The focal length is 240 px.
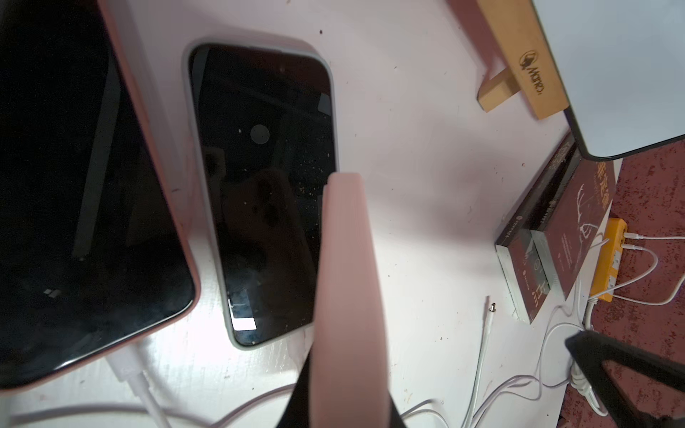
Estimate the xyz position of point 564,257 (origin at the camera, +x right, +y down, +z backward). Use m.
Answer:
(0.293, 0.056, -0.313)

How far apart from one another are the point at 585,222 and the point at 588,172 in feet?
0.220

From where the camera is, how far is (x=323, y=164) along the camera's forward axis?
0.147 m

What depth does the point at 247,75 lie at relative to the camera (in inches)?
4.74

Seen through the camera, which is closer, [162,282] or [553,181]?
[162,282]

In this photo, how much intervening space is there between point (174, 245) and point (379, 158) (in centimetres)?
13.4

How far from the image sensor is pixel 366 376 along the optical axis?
0.177ft

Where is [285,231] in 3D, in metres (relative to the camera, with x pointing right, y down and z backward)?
(-0.032, 0.011, -0.141)

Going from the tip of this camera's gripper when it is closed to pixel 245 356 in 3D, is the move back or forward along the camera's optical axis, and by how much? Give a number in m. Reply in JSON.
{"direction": "forward", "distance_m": 0.051}

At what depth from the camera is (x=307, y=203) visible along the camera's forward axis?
0.145 m

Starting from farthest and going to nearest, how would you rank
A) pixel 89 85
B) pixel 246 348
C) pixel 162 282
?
pixel 246 348
pixel 162 282
pixel 89 85

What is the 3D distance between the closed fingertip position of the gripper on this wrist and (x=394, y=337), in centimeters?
13.6

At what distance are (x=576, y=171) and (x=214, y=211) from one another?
1.325 feet

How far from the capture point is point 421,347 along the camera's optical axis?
232mm

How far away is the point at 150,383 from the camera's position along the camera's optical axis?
122 mm

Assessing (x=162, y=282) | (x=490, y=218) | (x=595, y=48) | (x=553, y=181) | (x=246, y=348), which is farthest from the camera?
(x=553, y=181)

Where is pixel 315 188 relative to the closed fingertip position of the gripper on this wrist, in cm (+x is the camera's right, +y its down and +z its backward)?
(-1.5, -6.4, -5.1)

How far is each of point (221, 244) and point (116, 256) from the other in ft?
0.131

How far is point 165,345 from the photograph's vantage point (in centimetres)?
12.4

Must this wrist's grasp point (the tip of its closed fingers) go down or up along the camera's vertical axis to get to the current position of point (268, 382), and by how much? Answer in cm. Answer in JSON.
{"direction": "down", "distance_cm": 5.3}

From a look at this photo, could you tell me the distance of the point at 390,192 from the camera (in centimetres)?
18.6

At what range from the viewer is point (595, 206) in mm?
348

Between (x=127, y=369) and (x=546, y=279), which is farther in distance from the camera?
(x=546, y=279)

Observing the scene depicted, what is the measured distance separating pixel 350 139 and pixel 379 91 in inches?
1.57

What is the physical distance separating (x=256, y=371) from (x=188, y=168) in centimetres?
12.0

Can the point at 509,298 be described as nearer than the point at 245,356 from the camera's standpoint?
No

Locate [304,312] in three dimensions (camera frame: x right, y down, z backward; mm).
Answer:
(-23, 61, -154)
